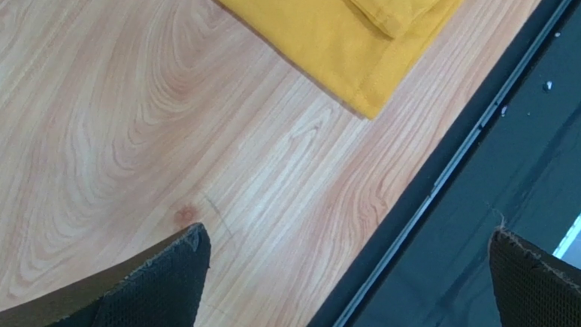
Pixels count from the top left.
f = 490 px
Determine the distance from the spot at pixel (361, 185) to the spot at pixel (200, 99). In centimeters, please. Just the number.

12.1

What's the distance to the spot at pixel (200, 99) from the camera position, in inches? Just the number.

12.1

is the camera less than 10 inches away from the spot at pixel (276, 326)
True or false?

false

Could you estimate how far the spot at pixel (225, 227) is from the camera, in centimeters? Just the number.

32.3

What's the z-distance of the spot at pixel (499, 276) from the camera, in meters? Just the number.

0.129

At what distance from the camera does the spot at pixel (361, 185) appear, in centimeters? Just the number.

33.8

